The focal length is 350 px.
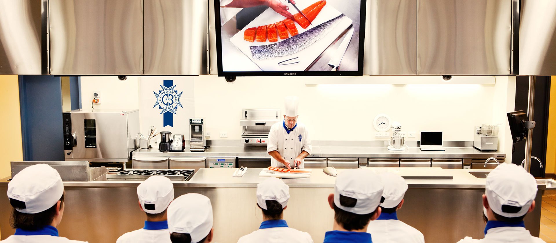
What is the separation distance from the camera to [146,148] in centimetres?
577

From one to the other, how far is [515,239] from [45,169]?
2.37m

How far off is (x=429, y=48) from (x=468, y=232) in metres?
1.68

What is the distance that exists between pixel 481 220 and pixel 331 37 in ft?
6.87

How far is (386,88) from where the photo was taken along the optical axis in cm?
586

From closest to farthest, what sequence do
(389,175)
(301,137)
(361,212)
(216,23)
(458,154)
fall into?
(361,212) → (389,175) → (216,23) → (301,137) → (458,154)

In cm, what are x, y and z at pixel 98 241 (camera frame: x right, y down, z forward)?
(-166, 111, 321)

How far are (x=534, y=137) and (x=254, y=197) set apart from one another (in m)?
5.17

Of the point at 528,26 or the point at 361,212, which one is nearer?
the point at 361,212

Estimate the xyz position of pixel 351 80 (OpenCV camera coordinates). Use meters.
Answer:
(1.19, -0.66, 5.62)

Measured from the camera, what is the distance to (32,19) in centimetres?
310

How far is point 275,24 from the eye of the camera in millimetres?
2949

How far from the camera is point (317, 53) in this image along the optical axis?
301 cm

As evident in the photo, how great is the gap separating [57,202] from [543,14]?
12.4ft

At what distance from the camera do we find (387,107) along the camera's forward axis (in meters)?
5.91

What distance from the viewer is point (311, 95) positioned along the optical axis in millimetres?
5910

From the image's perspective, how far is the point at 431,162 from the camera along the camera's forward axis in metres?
5.35

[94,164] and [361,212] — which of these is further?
[94,164]

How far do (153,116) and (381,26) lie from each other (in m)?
4.31

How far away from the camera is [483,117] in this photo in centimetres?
582

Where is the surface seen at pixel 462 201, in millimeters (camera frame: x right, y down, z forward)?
(1644, 715, 3098)

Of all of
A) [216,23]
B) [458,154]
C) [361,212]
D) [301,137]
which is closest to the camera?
[361,212]

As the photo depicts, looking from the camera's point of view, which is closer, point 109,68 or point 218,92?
point 109,68
